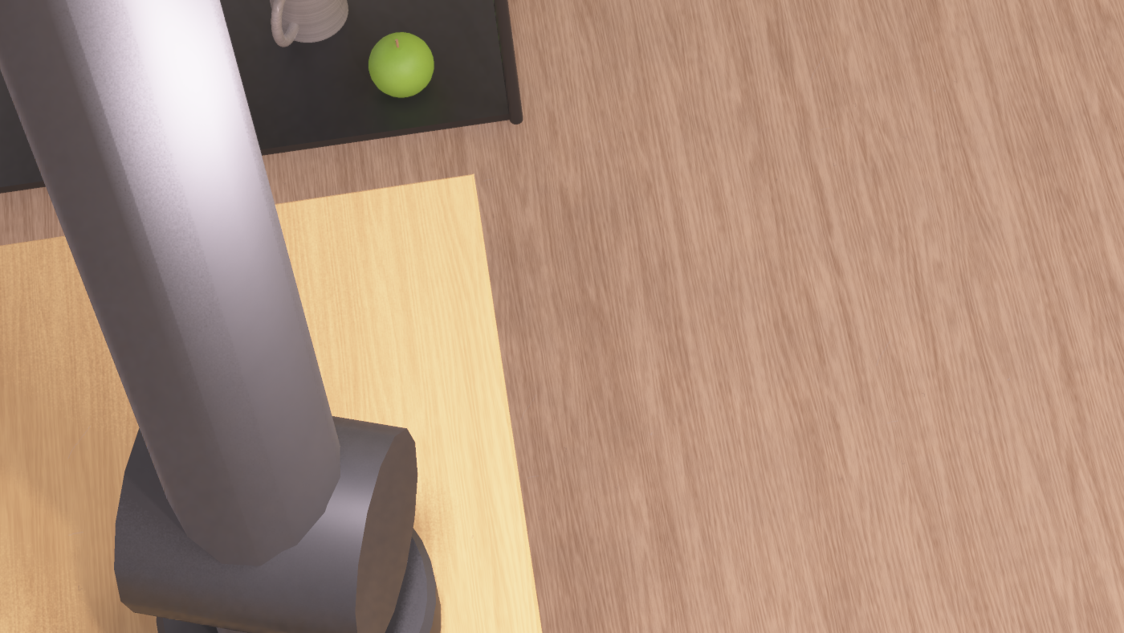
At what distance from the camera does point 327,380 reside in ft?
5.161

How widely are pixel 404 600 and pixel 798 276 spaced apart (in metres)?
1.192

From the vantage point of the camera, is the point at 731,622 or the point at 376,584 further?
the point at 731,622

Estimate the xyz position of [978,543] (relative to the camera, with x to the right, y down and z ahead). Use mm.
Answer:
(351, 191, 2454)

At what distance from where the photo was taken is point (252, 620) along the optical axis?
4.476 feet

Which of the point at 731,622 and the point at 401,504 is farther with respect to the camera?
the point at 731,622

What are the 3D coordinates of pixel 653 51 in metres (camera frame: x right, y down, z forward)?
(0.086, -0.250, 2.746)

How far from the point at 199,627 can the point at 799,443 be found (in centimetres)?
112.4

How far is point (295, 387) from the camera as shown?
124.7cm

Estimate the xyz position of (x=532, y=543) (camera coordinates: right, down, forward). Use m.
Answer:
(-0.025, 0.193, 2.481)

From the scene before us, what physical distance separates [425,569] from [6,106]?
4.580ft

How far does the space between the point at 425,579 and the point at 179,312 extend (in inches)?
13.82

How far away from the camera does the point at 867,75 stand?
2.716 metres

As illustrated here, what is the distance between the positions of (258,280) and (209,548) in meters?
0.214

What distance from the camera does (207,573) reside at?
1.350 m

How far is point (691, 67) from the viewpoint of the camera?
2.733 meters

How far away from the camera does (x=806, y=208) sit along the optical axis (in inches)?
104.02

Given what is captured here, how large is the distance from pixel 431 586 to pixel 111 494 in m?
0.194

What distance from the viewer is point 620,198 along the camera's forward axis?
104.76 inches

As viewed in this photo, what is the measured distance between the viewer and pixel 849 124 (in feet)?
8.817

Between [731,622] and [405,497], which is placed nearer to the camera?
[405,497]
